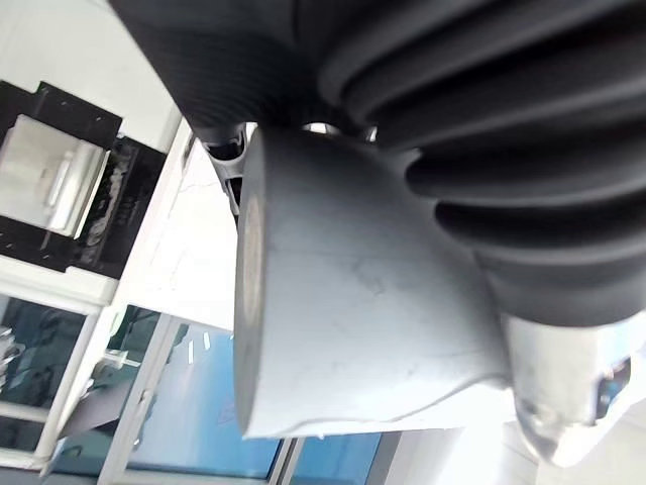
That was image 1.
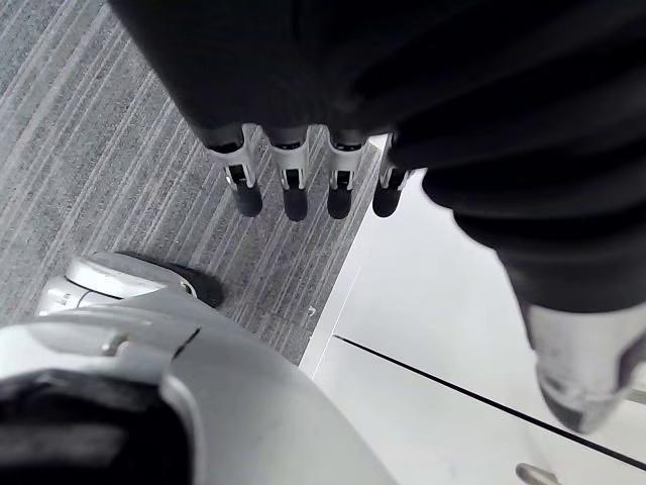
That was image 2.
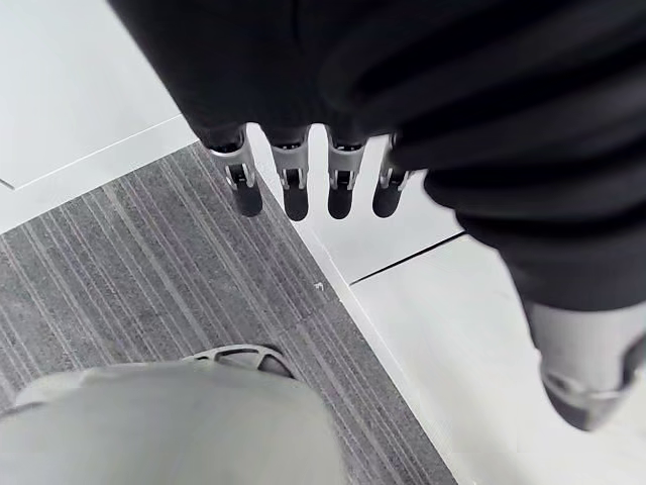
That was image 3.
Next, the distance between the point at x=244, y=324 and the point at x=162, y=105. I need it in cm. 39.7
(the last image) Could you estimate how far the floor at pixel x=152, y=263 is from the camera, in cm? 57.6
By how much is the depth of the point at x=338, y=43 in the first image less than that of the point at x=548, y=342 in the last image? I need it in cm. 4.7
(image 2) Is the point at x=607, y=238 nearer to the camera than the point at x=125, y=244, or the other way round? point at x=607, y=238
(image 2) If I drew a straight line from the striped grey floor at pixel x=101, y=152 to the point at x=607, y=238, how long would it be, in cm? 62.8
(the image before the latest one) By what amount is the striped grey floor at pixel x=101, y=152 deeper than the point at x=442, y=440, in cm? 24.8
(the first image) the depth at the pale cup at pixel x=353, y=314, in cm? 6.6
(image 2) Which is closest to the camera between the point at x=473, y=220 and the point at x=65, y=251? point at x=473, y=220
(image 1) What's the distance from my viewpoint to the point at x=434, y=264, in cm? 7.3
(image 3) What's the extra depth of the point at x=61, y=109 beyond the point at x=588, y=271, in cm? 31.0
